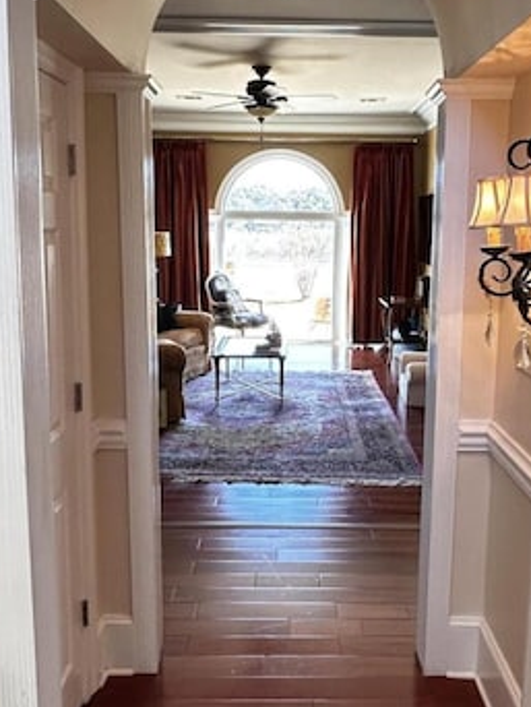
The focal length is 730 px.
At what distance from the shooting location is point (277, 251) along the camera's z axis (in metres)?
9.69

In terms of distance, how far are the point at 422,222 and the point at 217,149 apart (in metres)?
2.76

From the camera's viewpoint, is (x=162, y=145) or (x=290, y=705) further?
(x=162, y=145)

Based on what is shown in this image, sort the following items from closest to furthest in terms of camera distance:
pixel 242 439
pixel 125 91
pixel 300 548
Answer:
pixel 125 91 < pixel 300 548 < pixel 242 439

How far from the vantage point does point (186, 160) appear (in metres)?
9.16

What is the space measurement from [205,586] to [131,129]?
6.86ft

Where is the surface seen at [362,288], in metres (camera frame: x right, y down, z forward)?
(1.28, -0.86, 9.36)

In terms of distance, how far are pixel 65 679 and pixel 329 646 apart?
41.7 inches

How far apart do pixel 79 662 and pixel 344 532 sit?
1794mm

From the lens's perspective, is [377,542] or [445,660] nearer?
[445,660]

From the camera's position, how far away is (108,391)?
2.65 m

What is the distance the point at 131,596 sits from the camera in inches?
110

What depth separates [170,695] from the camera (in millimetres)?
2715

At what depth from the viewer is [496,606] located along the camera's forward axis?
2.55m

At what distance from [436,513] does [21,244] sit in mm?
1815

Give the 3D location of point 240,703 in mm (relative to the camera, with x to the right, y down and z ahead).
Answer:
(-77, 1233, 2662)

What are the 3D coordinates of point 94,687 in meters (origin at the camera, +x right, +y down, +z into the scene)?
(-0.61, 1.19, 2.73)

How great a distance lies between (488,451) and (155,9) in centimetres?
195

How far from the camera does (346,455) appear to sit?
527 centimetres

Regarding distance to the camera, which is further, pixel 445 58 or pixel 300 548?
pixel 300 548

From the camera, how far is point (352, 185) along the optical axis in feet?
30.3

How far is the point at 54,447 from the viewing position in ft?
7.43

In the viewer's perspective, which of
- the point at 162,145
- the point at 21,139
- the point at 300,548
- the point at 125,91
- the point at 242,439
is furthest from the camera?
the point at 162,145
